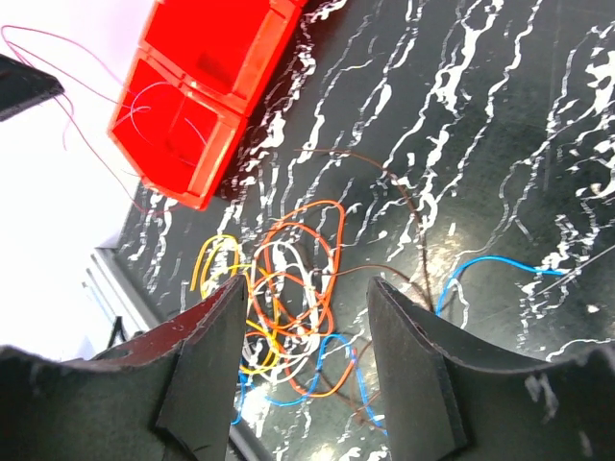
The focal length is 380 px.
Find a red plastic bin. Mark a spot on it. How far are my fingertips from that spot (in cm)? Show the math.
Where the fingertips would meet: pixel (306, 283), depth ≈ 14.9 cm
Red plastic bin: pixel (180, 136), depth ≈ 52.2 cm
Ahead = object depth − fingertip depth = 52.2 − 14.9 = 37.3 cm
Right of the fingertips ≈ -18.1 cm
Down from the fingertips ≈ -15.6 cm
Total distance = √(ahead² + right² + down²) = √(37.3² + (-18.1)² + (-15.6)²) = 44.3 cm
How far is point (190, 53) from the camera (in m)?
0.490
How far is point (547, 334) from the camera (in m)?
0.249
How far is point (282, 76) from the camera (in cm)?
41.4
